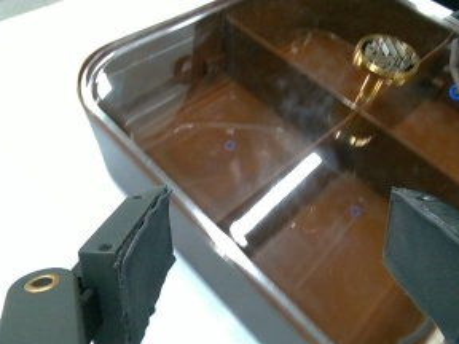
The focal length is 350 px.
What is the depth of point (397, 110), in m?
0.273
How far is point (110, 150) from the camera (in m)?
0.184
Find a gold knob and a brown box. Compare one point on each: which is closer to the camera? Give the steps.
Gold knob: at (388, 54), depth ≈ 17.8 cm
Brown box: at (325, 182), depth ≈ 23.7 cm
Compare the depths: 17.8 < 23.7
Answer: gold knob
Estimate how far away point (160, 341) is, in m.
0.179
